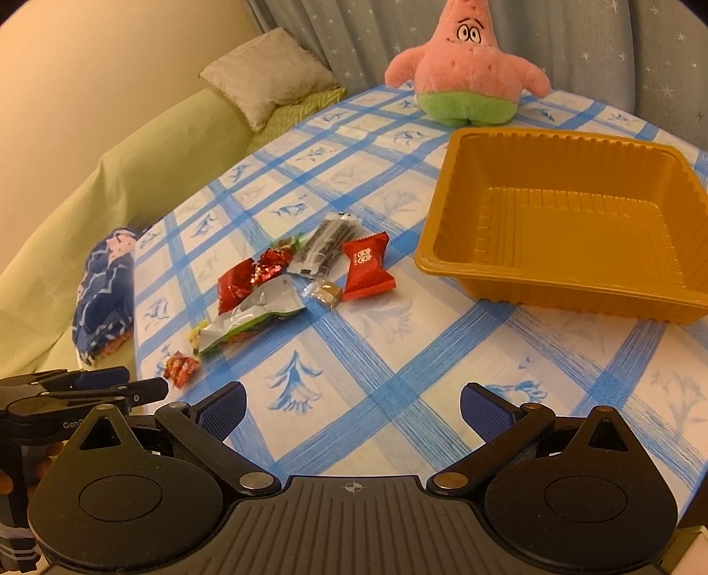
| measured depth of the spot at pixel (248, 439) (centimeters) | 24.2 |
| straight-line distance the spot at pixel (600, 119) to the spot at pixel (248, 439) (centimeters) | 68.2 |
| the spot at pixel (527, 401) depth (from camera) (centimeters) | 19.7 |
